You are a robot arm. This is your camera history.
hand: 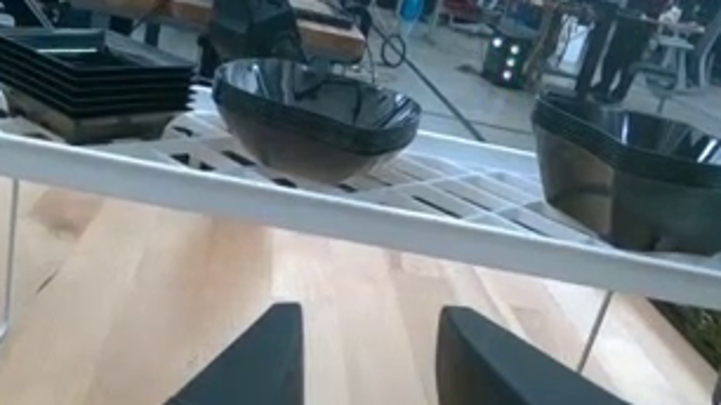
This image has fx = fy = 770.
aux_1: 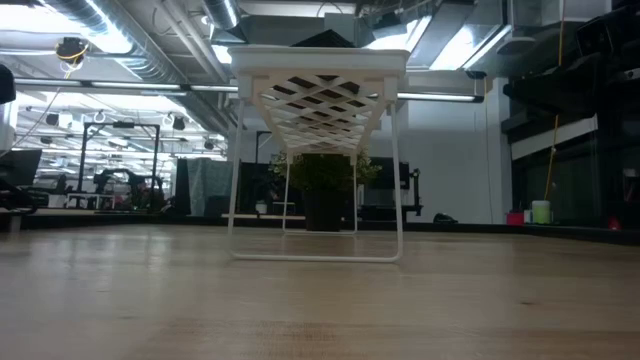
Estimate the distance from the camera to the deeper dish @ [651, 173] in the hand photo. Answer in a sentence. The deeper dish @ [651, 173] in the hand photo sits about 11.6 inches away.
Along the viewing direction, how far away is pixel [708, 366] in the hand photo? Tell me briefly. Somewhere near 22.8 inches.
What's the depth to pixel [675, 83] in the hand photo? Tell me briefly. Depth: 169.6 inches.
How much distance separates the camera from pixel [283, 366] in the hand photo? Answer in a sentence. It's 3.3 inches away.
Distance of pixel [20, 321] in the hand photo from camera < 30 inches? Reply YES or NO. YES
